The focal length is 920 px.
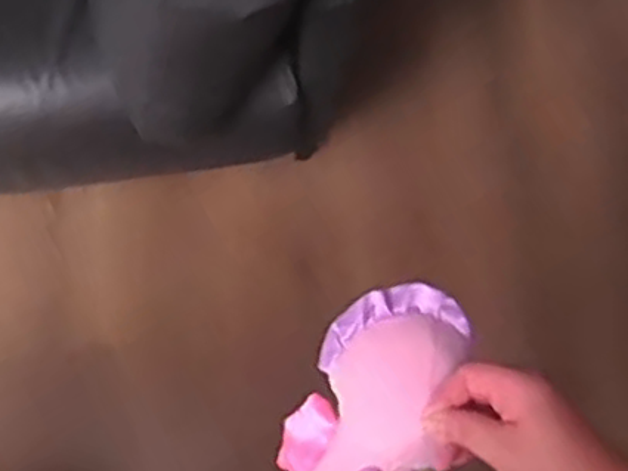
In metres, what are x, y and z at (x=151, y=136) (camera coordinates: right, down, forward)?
(-0.201, -0.121, 1.102)

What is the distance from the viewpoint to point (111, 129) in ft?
3.736

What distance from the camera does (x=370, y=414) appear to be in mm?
677

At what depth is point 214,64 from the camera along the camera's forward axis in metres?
1.006

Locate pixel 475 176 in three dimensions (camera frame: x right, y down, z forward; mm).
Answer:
(249, -94, 1494)

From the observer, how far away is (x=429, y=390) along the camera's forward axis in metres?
0.650

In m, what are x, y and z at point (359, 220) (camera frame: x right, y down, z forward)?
(0.070, -0.025, 1.540)

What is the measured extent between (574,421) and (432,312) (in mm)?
133

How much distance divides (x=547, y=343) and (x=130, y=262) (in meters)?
0.653

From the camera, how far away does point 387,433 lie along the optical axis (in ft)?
2.211

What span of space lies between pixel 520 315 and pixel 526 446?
863 millimetres

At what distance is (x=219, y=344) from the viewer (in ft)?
4.868

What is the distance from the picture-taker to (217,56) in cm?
100.1

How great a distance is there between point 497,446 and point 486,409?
1.19 inches

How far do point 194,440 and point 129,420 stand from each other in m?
0.111

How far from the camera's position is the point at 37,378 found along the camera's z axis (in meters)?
1.442

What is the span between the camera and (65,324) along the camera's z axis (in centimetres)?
146.1
